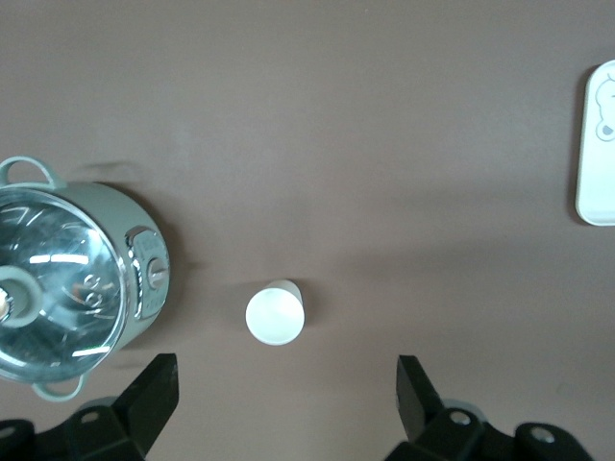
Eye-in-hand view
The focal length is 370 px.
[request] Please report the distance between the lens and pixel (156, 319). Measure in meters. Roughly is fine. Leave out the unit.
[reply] 0.58
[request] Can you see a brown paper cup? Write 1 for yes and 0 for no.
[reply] 0
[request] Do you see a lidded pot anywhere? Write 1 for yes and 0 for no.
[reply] 1
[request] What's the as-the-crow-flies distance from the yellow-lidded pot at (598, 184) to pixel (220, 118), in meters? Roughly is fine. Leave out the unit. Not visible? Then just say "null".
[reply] null
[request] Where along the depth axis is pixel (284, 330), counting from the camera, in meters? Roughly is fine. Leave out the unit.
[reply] 0.49
